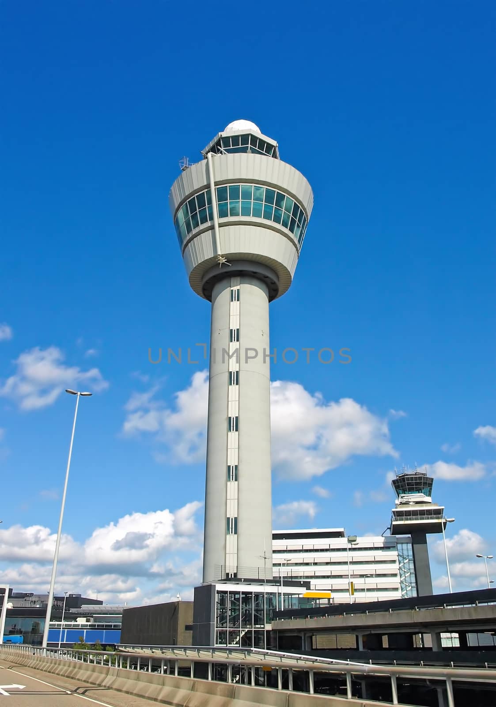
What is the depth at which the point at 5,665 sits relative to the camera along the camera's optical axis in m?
37.4

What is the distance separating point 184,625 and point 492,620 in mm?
36062

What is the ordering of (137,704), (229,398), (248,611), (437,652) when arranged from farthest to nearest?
(229,398), (248,611), (437,652), (137,704)

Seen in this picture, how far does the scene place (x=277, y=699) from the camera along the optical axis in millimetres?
13070

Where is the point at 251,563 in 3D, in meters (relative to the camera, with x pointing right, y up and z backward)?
(0.35, -18.39, -50.78)

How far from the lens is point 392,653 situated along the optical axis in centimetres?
3762

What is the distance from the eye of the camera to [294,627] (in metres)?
45.9

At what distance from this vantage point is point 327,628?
44.8 metres

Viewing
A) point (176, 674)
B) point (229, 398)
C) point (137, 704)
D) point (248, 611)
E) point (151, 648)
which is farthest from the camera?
point (229, 398)

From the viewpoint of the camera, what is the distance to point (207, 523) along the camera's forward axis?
175 feet

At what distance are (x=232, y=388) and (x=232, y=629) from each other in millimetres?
21490

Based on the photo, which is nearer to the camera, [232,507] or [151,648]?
[151,648]

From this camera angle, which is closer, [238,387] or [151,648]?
[151,648]

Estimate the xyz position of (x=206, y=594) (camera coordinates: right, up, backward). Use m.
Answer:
(-3.39, -19.66, -47.41)

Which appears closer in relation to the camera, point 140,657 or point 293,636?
point 140,657

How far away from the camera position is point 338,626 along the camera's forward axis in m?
43.5

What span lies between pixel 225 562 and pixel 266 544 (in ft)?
13.1

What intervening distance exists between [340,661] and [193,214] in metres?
49.8

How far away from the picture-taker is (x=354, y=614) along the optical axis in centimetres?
4306

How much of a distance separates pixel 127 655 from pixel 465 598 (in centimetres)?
2109

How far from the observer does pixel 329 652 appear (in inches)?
1724

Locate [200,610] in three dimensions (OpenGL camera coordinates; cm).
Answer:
(-389, -2117, -4772)

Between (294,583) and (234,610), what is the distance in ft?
31.9
